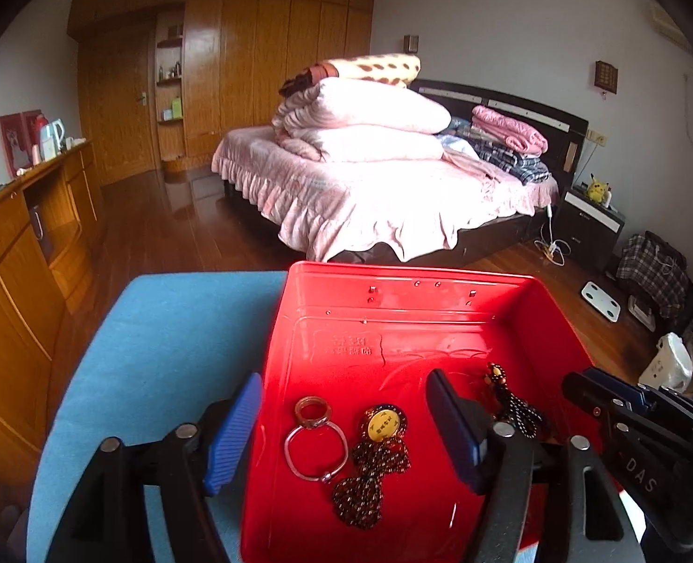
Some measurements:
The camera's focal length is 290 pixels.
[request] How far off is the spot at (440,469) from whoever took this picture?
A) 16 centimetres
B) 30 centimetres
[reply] A
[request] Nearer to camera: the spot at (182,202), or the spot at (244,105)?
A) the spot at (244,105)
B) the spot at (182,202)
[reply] B
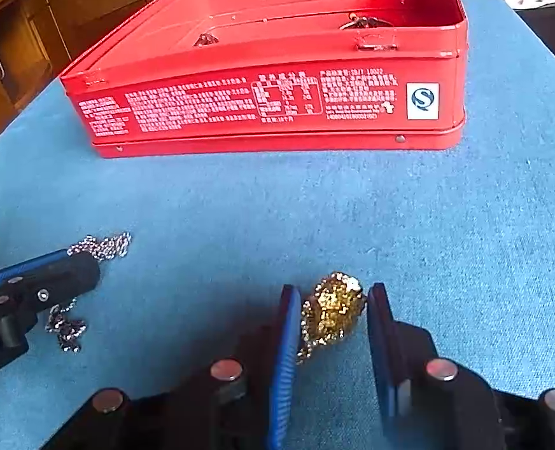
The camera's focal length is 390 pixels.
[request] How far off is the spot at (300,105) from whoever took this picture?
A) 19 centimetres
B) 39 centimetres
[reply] A
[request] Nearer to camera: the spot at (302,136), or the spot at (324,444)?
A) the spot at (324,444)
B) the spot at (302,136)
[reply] A
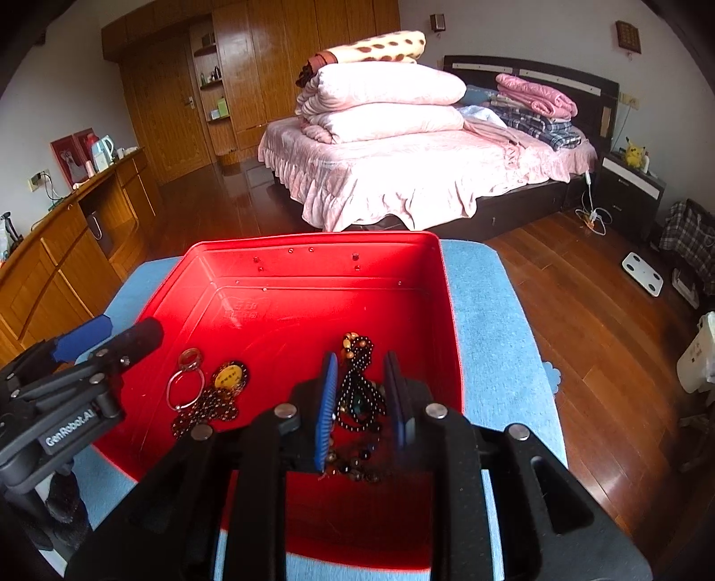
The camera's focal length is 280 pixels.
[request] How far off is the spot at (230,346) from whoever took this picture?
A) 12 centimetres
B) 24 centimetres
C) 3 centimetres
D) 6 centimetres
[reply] B
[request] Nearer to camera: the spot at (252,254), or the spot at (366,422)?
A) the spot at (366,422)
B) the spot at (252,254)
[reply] A
